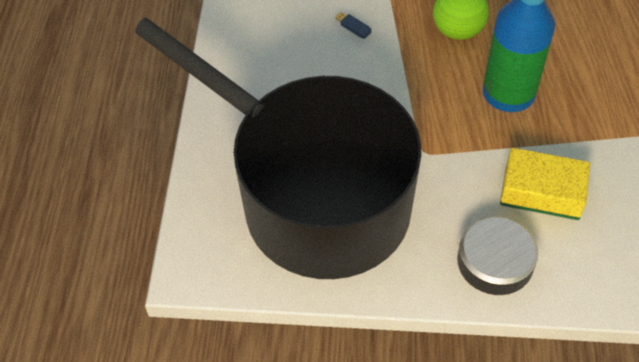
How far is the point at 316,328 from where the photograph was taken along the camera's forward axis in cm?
170.4

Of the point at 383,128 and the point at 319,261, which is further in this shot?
the point at 383,128

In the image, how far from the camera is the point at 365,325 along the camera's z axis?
1.03 metres

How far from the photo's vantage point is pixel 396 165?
1109mm

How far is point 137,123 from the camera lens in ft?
6.47

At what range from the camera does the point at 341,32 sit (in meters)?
1.25

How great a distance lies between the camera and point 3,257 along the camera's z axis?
1.80 m

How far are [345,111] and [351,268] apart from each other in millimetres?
191

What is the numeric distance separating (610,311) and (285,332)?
79.5 cm

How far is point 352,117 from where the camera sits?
1.10 metres

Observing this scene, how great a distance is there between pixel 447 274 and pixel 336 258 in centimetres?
13.3

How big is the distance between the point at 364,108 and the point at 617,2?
427 millimetres

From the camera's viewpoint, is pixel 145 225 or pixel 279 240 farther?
pixel 145 225

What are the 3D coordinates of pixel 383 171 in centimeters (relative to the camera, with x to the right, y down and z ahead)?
(7.6, -1.1, 111.5)

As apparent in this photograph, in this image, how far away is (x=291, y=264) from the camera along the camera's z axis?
3.375 feet

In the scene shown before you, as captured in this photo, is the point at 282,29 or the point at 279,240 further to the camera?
the point at 282,29

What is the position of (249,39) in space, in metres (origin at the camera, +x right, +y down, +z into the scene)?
(-0.093, -0.187, 1.241)

